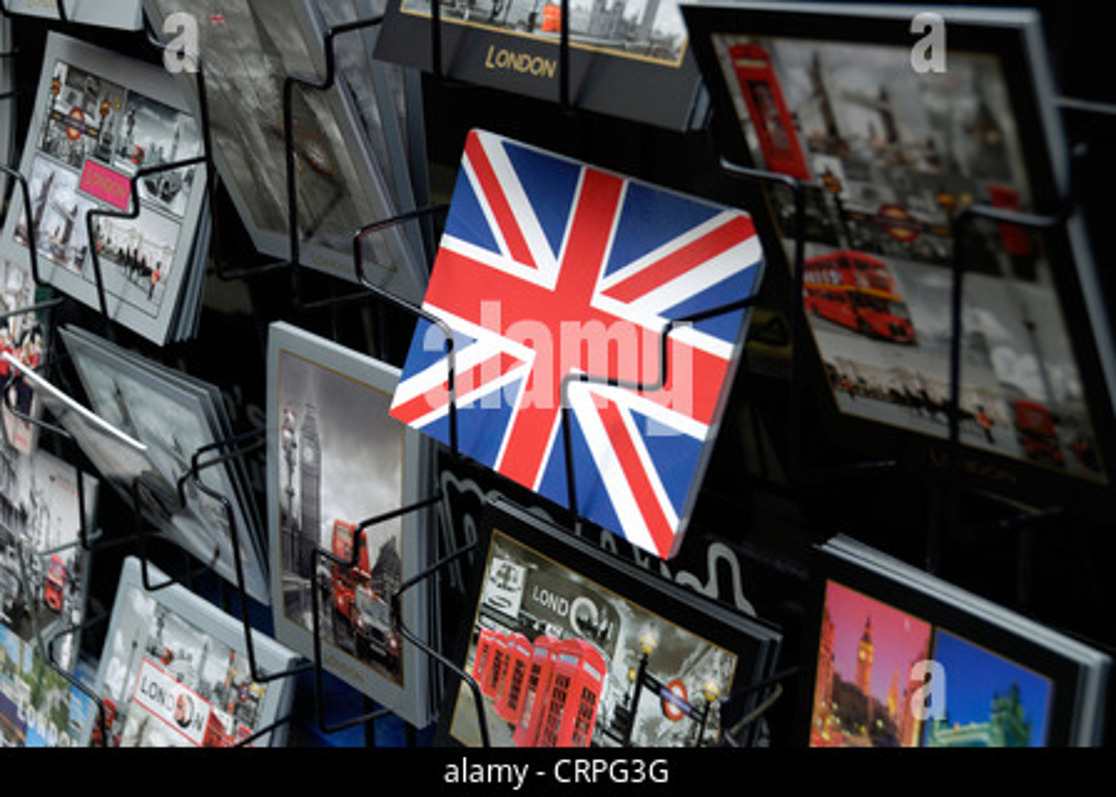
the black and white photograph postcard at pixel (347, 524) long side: 0.17 m
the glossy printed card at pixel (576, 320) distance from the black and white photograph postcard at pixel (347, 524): 0.22 m
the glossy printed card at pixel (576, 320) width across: 0.14 m
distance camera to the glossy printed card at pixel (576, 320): 0.74 m
